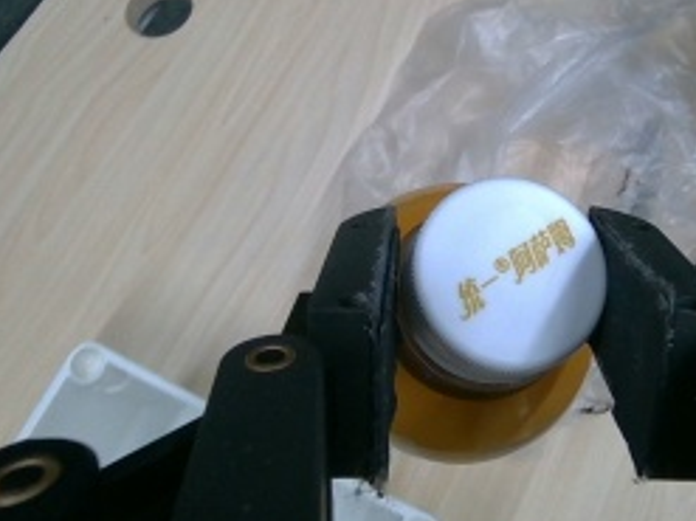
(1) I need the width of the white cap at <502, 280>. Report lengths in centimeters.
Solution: 3.0 centimeters.
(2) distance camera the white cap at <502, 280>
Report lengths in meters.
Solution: 0.090 meters.
